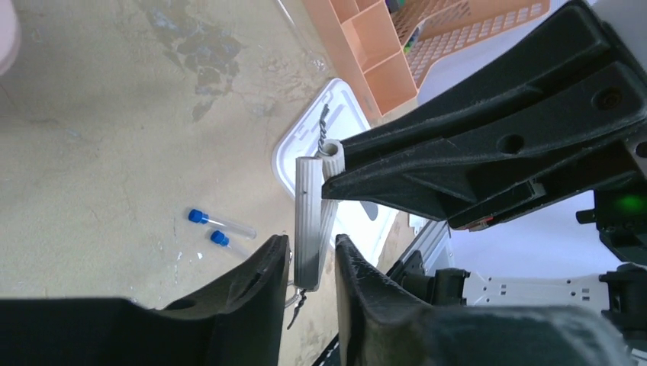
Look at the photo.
Would a 0.49 m advance of the TCP along its approach vector fall short of the white lid at pixel [365, 219]? Yes or no?
Answer:
No
Work out how far left or right the white lid at pixel [365, 219] is from the claw.
Answer:
The lateral move that lines the hand up with the white lid at pixel [365, 219] is 0.070 m right.
